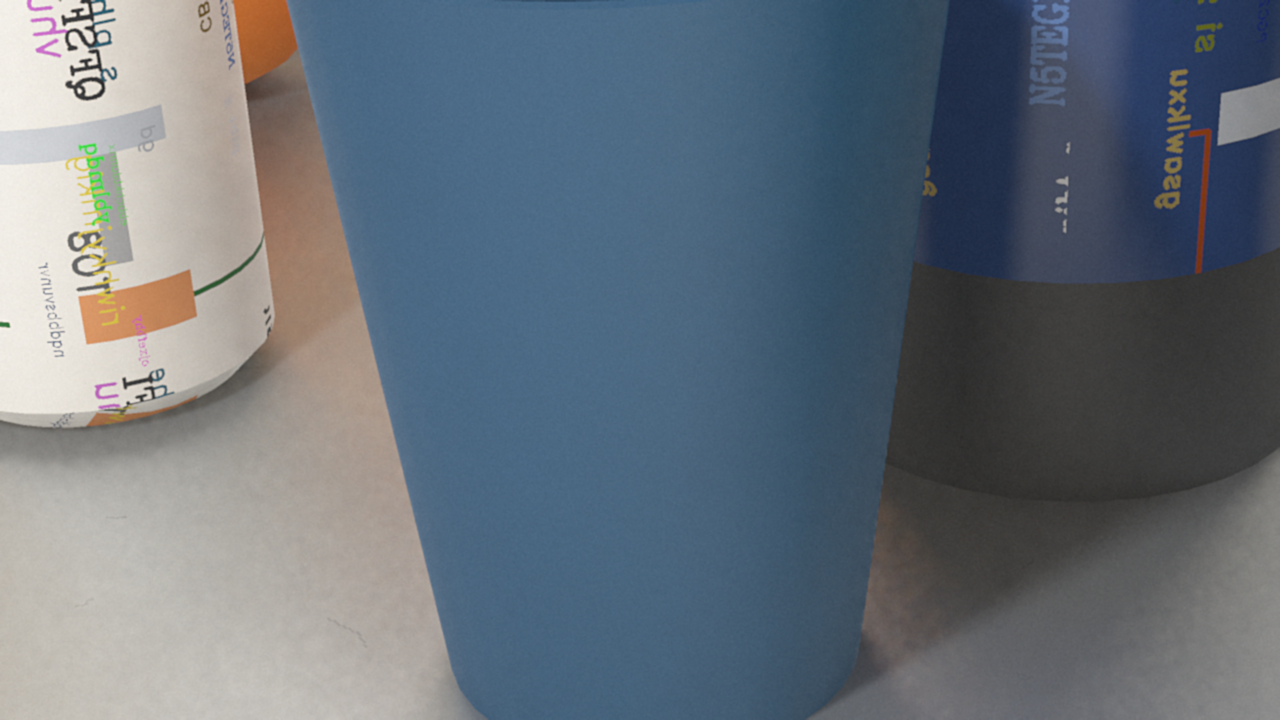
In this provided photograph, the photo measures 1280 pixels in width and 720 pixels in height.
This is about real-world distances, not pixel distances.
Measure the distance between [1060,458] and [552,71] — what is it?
146 mm

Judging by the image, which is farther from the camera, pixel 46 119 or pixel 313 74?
pixel 46 119

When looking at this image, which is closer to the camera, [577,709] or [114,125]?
[577,709]

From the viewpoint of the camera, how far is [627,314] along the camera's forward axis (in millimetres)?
265

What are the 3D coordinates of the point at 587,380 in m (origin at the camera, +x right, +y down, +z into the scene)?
(-0.007, 0.003, 0.271)

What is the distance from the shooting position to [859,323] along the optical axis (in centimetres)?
28.1

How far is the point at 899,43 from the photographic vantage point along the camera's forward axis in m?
0.263

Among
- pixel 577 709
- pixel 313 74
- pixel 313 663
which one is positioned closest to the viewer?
pixel 313 74

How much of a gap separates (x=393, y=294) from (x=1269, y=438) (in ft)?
0.555

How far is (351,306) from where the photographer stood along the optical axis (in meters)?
0.449

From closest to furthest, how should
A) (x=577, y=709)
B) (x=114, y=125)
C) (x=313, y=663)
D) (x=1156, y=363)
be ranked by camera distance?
(x=577, y=709), (x=313, y=663), (x=1156, y=363), (x=114, y=125)

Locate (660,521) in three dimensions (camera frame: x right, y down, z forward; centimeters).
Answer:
(0.3, 2.1, 28.2)

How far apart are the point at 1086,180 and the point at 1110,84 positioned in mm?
16

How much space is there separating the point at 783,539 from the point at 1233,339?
0.106 metres

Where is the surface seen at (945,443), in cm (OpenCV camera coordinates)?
(5.2, 1.4, 36.8)

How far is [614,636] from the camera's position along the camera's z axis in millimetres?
293

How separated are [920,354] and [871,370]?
0.076m

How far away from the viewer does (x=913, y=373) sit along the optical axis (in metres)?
0.366

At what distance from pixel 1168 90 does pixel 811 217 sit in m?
0.093

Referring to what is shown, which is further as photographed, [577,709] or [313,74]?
[577,709]

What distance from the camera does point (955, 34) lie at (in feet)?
1.102

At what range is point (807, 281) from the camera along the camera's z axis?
0.270 metres

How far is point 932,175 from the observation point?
1.142 feet
